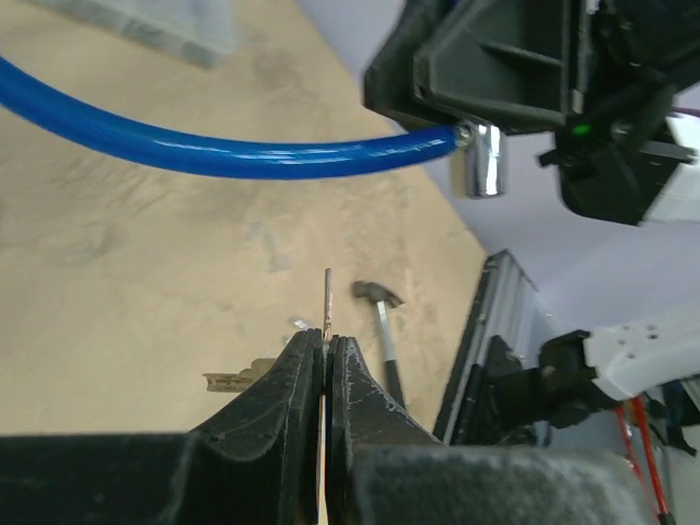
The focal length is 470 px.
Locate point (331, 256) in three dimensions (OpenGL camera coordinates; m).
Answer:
(-0.019, 0.006, -0.503)

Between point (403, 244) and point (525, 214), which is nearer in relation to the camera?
point (403, 244)

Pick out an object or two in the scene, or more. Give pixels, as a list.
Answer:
- thin key (328, 301)

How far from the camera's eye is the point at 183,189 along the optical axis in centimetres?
40.4

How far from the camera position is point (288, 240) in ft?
1.533

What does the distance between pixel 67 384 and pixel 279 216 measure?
0.244 meters

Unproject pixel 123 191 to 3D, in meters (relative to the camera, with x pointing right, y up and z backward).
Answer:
(-0.176, 0.055, -0.365)

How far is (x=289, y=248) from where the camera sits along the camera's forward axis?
1.523 ft

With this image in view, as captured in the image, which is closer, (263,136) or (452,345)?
(263,136)

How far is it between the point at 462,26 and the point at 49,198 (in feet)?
0.980

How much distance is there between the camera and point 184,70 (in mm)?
461

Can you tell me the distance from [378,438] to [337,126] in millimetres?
574

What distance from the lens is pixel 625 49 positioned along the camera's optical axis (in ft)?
0.819

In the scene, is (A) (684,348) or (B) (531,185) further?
(B) (531,185)

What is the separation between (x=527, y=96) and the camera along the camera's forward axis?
0.625 feet

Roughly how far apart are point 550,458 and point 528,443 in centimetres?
59.7

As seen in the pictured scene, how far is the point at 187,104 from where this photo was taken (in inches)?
17.57

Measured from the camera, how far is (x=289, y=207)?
487 millimetres
